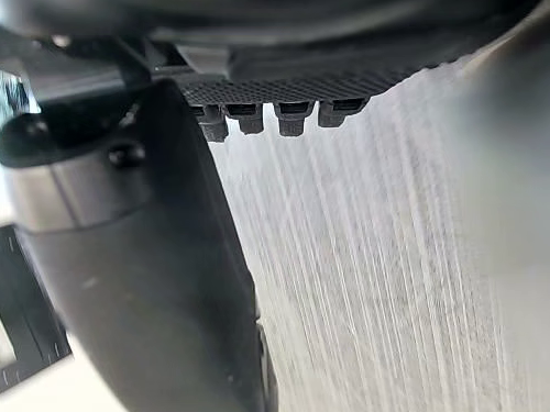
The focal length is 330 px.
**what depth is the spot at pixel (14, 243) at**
108.2 cm

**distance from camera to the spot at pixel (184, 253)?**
5.6 cm

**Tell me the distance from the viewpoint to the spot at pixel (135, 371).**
6.2 cm

